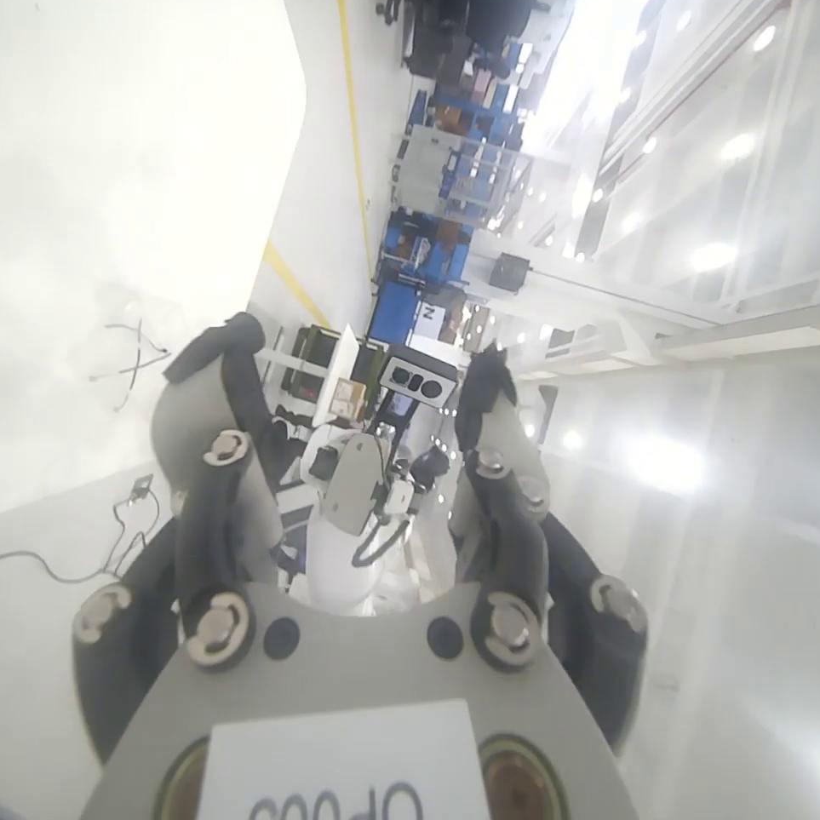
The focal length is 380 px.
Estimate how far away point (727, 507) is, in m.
3.651
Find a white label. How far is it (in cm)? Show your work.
Position in the image: (407, 762)
Edge pixels: (208, 759), (478, 759)
Size in pixels = 478 - 208 = 270 px
Physical size ≈ 3.3 cm
Depth = focal length × physical size / size in pixels = 380 × 3.3 / 270 = 4.6 cm
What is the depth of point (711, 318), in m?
4.700
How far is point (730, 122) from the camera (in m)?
4.892
